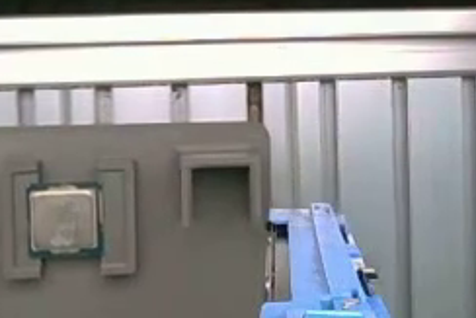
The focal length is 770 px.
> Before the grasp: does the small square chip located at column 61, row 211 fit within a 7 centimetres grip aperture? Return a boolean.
true
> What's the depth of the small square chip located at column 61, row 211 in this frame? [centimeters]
38.5
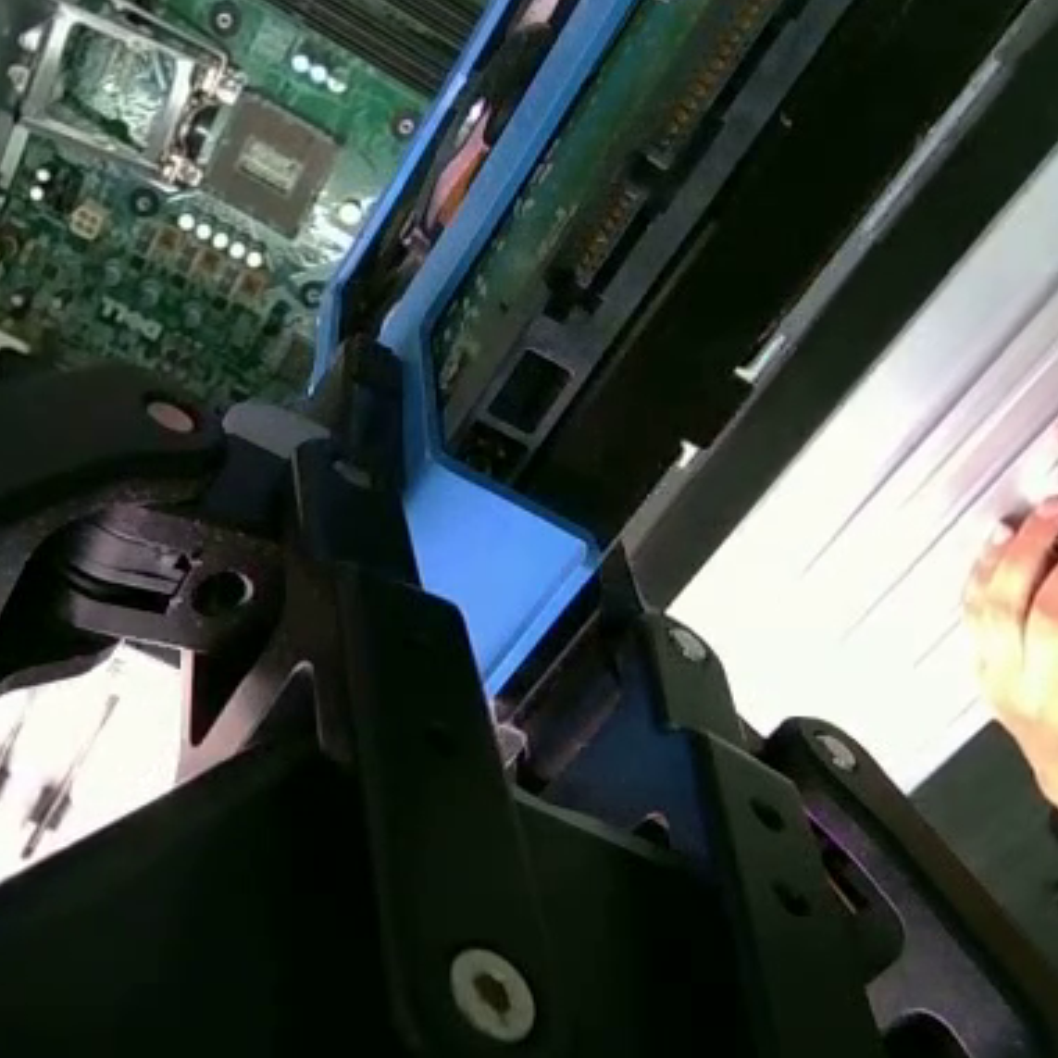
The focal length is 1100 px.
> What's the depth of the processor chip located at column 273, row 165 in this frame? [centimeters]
41.3
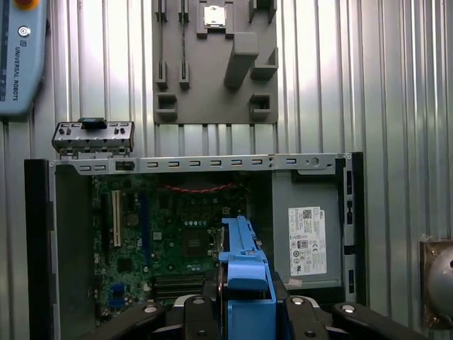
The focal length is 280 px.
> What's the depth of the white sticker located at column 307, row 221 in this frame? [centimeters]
32.0
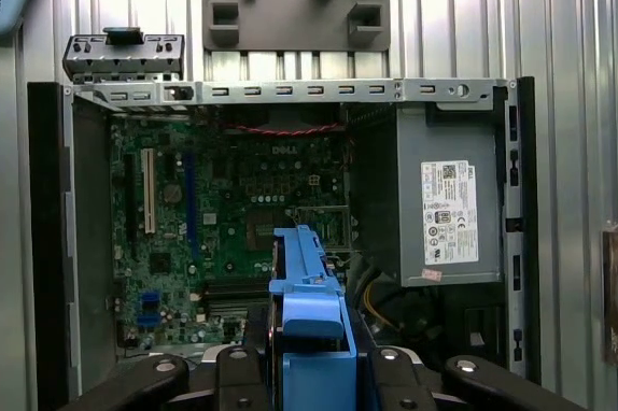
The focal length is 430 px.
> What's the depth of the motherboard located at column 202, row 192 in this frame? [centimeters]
44.4
